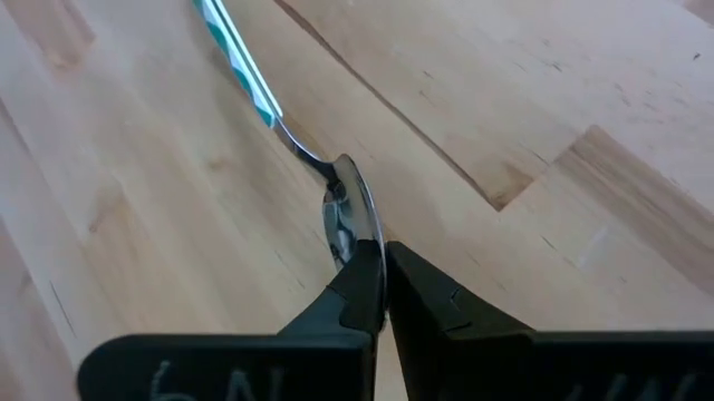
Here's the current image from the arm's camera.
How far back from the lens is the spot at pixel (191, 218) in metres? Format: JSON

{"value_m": 0.185}

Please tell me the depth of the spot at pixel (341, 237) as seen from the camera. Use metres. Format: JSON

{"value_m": 0.121}

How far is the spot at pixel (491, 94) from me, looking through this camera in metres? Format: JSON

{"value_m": 0.139}

